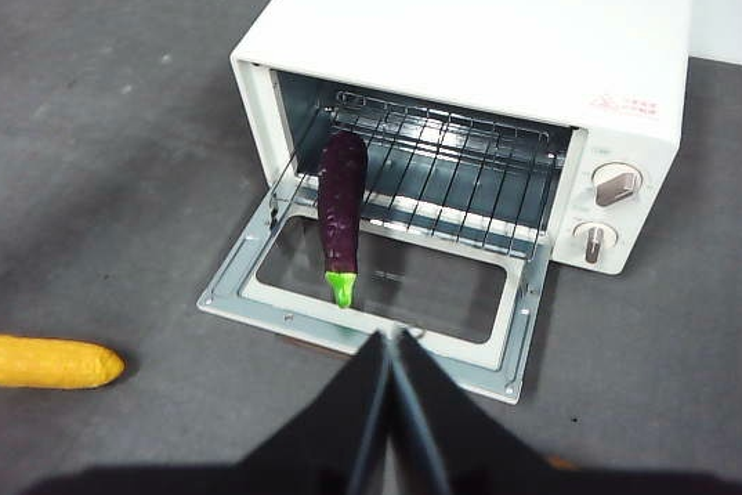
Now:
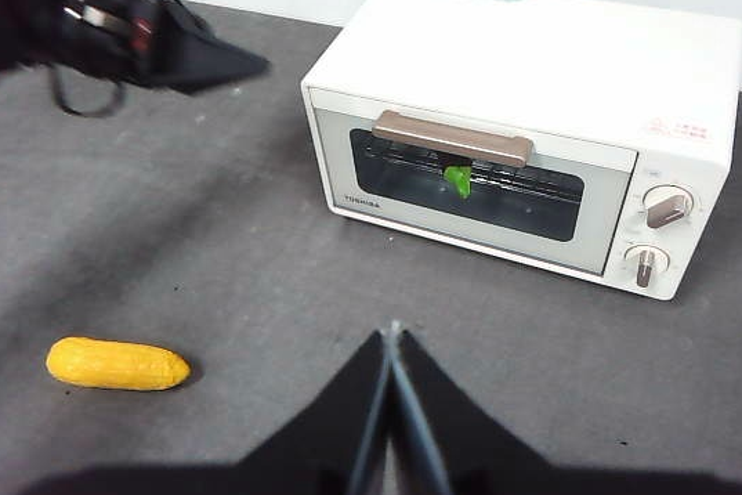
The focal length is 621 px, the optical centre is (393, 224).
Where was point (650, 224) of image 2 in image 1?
[598, 202]
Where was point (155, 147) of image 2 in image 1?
[78, 121]
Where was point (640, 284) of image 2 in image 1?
[589, 260]
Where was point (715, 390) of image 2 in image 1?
[661, 363]
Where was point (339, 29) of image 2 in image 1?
out of view
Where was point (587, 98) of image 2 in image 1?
[535, 71]
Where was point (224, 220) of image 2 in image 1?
[157, 201]
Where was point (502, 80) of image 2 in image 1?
[447, 52]
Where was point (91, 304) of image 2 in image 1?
[14, 297]
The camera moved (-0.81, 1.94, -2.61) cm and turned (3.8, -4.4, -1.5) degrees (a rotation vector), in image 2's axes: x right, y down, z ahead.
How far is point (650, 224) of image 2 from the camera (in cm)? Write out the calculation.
In image 1: (598, 202)
Lens distortion: small
With the camera's turn undone = (598, 202) rotated by (-3.8, 4.4, 1.5) degrees = (652, 249)
Parallax in y = 249 − 224 = 25 px
Pixels from centre = 249 − 224 = 25 px
Depth = (focal length × move down − pixels from centre × move ahead) ÷ parallax = (621 × 1.94 − 25 × (-2.61)) ÷ 25 = (1204.74 − (-65.25)) ÷ 25 = 1269.99 ÷ 25 = 50.8 cm
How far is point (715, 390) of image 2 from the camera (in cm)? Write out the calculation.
In image 1: (661, 363)
Lens distortion: small
With the camera's turn undone = (661, 363) rotated by (-3.8, 4.4, 1.5) degrees = (721, 421)
Parallax in y = 421 − 390 = 31 px
Pixels from centre = 421 − 224 = 197 px
Depth = (focal length × move down − pixels from centre × move ahead) ÷ parallax = (621 × 1.94 − 197 × (-2.61)) ÷ 31 = (1204.74 − (-514.17)) ÷ 31 = 1718.91 ÷ 31 = 55.4 cm
